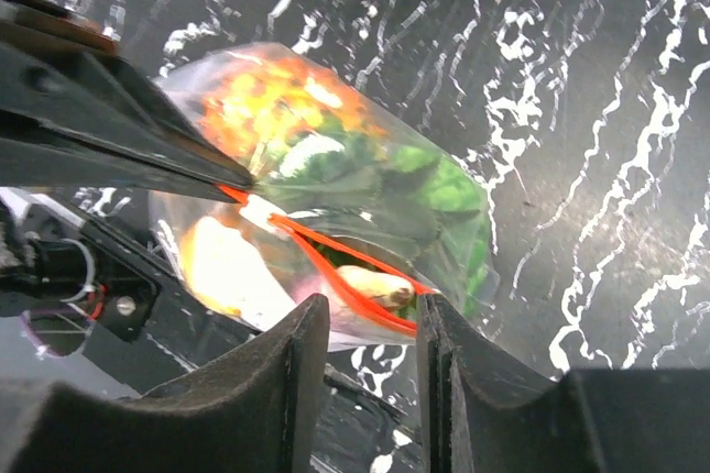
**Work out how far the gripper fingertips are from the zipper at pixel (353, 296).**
The zipper at pixel (353, 296) is located 0.029 meters from the end effector's fingertips.

